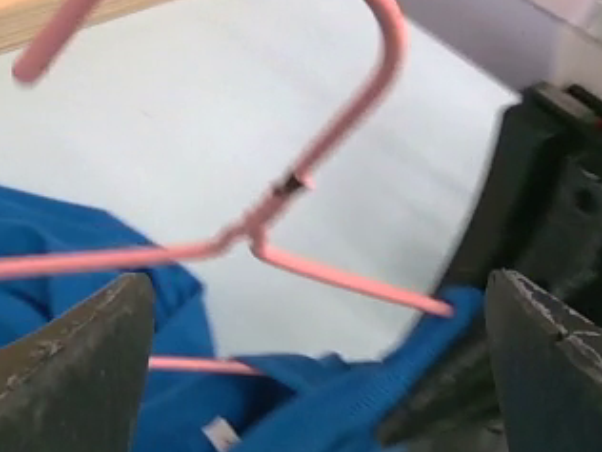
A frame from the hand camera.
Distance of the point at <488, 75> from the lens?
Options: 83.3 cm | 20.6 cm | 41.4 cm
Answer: 83.3 cm
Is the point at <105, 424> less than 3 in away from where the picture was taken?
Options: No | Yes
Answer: No
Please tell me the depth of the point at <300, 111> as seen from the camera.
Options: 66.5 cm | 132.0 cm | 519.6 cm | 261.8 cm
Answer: 66.5 cm
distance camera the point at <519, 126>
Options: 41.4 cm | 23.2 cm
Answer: 23.2 cm
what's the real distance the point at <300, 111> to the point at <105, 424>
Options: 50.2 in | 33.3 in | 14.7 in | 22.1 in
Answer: 22.1 in
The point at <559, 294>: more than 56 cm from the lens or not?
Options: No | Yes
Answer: No
